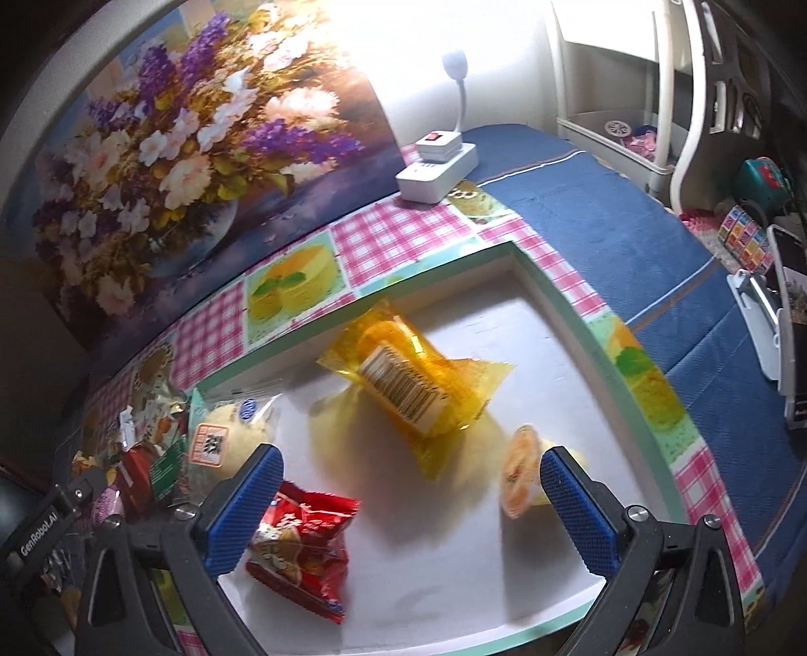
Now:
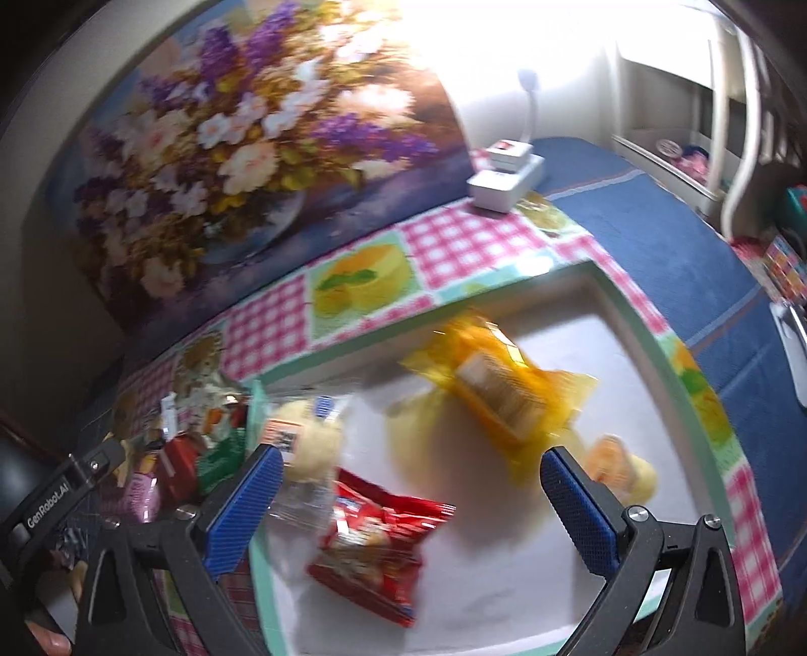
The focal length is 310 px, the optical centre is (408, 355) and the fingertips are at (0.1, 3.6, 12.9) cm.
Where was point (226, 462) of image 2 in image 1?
[173, 468]
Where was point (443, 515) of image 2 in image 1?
[351, 511]
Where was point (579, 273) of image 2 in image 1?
[501, 256]
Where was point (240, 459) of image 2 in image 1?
[181, 465]
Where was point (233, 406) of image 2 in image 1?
[178, 415]
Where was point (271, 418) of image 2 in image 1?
[202, 422]
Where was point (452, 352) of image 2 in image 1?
[358, 348]
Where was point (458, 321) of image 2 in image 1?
[365, 317]
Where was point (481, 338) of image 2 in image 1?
[384, 331]
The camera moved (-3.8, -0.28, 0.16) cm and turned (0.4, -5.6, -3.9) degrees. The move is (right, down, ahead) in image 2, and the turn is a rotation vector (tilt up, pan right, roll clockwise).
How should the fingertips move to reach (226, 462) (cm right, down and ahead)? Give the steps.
In image 1: (173, 468)
Lens distortion: too large to triangulate
Depth ≈ 21.4 cm
Right of the camera ≈ -15.1 cm
Down from the camera ≈ 8.9 cm
From the fingertips = (right, down, depth) - fingertips = (-15.1, 8.9, 21.4) - (0.1, 3.6, 12.9) = (-15.2, 5.3, 8.5) cm
Between the fingers? no
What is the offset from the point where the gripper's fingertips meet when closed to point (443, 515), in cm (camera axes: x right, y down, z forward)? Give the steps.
In image 1: (351, 511)
Lens distortion: too large to triangulate
Depth ≈ 14.0 cm
Right of the camera ≈ 1.7 cm
Down from the camera ≈ 8.1 cm
From the fingertips = (right, down, depth) - fingertips = (1.7, 8.1, 14.0) - (0.1, 3.6, 12.9) = (1.6, 4.5, 1.1) cm
Between the fingers? no
